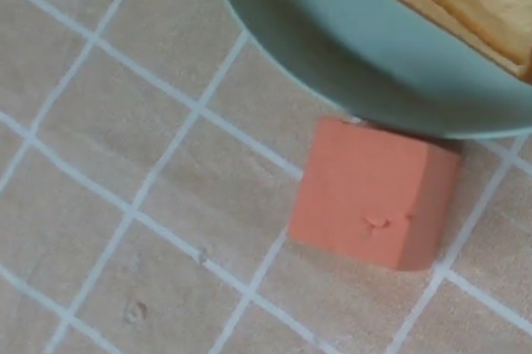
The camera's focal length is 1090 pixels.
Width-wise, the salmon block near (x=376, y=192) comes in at forty-three millimetres.
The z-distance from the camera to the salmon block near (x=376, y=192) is three hundred millimetres.
